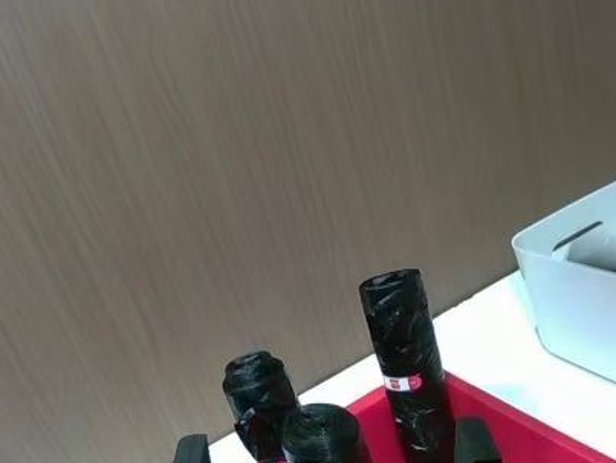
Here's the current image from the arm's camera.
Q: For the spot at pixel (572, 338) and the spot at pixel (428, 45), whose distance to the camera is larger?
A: the spot at pixel (428, 45)
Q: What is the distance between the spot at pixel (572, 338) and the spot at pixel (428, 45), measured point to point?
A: approximately 32.9 centimetres
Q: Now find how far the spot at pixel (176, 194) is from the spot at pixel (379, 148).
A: approximately 22.0 centimetres
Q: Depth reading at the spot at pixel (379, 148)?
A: approximately 63.3 centimetres
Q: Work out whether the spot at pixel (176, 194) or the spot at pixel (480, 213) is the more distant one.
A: the spot at pixel (480, 213)
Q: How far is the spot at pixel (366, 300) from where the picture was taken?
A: approximately 42.6 centimetres
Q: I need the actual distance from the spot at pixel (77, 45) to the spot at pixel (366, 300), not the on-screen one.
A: approximately 30.7 centimetres
